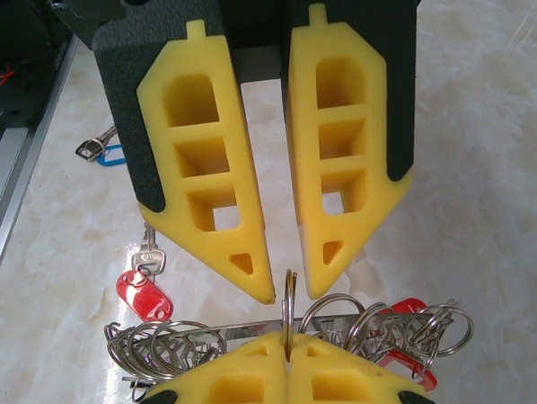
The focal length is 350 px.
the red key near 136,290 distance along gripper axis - 14 cm
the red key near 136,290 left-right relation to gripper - left
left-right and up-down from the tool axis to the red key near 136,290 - 11 cm left, then 9 cm down
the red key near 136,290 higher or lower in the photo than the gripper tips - higher
